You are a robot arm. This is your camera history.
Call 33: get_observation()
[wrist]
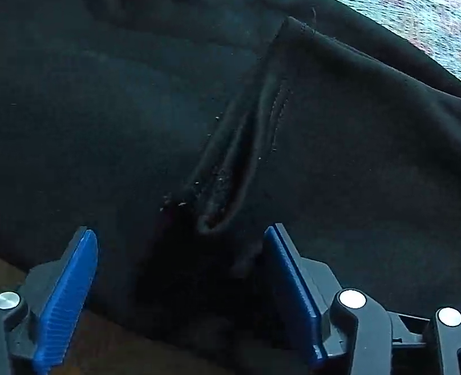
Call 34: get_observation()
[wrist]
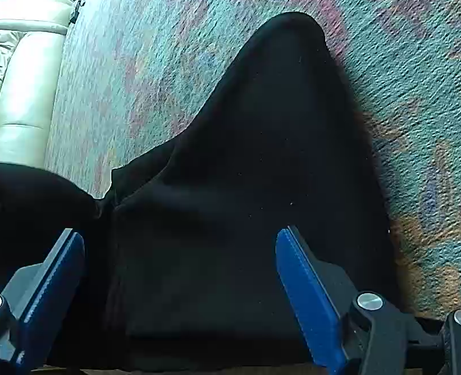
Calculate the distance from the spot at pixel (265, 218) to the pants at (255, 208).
0.009 m
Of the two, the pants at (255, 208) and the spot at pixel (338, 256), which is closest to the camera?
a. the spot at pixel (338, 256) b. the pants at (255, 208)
a
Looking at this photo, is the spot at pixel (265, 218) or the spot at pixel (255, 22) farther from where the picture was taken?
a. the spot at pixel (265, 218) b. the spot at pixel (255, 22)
b
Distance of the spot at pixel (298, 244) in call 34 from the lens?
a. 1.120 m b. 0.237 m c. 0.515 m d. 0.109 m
d
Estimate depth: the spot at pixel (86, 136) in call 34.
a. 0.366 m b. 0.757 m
b
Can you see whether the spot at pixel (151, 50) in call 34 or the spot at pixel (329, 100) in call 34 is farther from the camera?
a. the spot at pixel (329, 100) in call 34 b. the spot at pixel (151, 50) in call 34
b
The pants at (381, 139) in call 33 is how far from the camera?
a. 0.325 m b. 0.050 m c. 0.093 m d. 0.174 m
d
